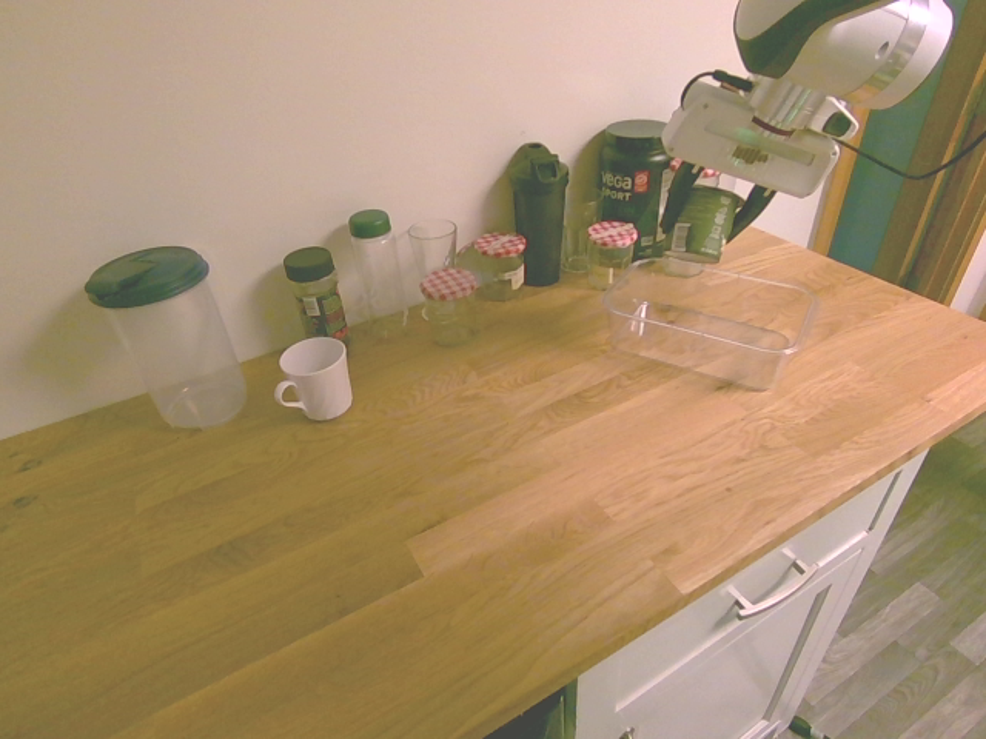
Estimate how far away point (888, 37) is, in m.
0.494
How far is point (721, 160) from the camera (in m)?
0.692
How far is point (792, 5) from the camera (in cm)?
47.4
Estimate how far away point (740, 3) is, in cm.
52.7
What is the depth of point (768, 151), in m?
0.684
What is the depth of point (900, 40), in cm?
49.6
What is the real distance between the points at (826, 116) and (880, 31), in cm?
15.1
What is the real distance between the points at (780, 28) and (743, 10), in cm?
4.8
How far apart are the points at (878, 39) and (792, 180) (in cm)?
22.3
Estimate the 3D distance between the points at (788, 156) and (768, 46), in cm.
21.5
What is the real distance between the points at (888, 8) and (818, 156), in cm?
21.4
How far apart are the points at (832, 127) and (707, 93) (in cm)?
14.0
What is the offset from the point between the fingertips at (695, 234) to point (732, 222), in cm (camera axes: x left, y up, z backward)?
-4.3, 1.3, 1.4
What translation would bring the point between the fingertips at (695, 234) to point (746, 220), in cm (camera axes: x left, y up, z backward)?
-5.4, 1.1, 2.8
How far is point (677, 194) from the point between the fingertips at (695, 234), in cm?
6.7
